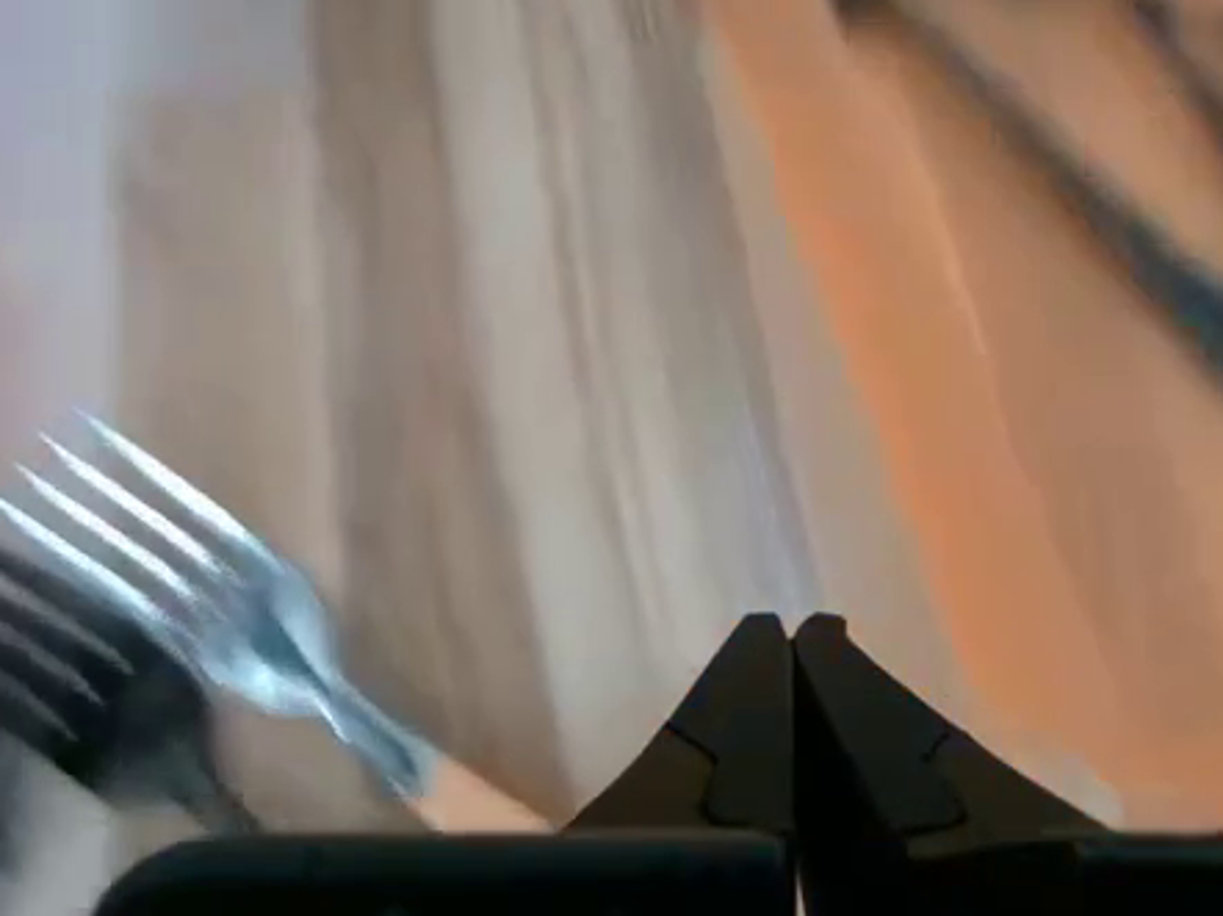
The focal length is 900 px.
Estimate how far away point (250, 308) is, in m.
0.19
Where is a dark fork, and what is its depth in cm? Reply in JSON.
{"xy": [37, 651], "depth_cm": 16.3}
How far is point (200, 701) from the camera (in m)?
0.16
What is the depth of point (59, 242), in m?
0.19
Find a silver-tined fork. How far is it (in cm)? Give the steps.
Position in the image: (167, 554)
Edges: (190, 662), (272, 554)
Size in pixels = sqrt((272 - 190)**2 + (662 - 554)**2) = 136 px
True size ~ 2.4 cm
Distance = focal length * true size / size in pixels = 900 * 2.4 / 136 = 15.9 cm
